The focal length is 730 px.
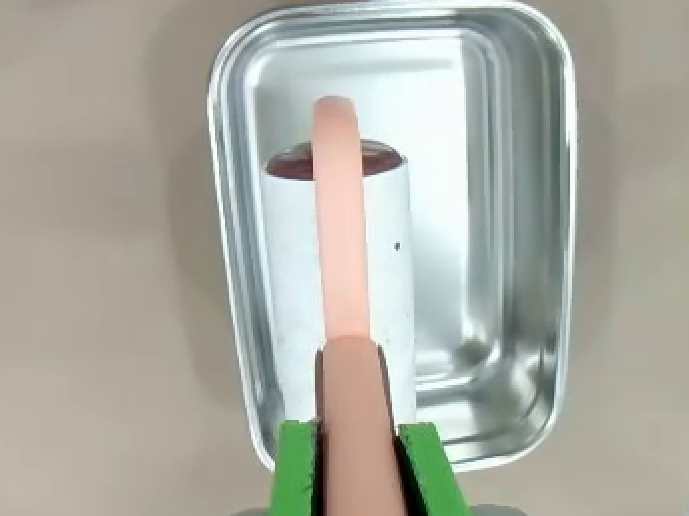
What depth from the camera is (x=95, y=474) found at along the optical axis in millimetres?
334

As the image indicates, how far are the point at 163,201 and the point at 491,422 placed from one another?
169 millimetres

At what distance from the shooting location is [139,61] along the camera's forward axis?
279mm

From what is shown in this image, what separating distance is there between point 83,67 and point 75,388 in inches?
5.72

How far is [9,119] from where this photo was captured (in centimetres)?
27.9

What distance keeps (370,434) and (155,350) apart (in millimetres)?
202

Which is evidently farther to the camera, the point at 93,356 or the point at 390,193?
the point at 93,356

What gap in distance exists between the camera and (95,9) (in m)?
0.270

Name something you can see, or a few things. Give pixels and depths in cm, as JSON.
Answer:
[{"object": "white roll", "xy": [376, 262], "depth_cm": 19.1}]

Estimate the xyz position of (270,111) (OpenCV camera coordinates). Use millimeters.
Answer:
(-30, -59, 287)

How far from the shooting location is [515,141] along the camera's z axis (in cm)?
29.3

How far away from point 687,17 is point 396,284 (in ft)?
0.688

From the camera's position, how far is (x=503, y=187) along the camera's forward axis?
305 millimetres

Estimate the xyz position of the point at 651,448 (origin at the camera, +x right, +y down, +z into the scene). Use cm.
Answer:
(16.9, 10.5, 36.8)

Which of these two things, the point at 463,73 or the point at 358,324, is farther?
the point at 463,73

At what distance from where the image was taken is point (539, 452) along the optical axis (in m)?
0.359

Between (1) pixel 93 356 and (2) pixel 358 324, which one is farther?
(1) pixel 93 356

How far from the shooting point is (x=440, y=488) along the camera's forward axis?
0.120 meters
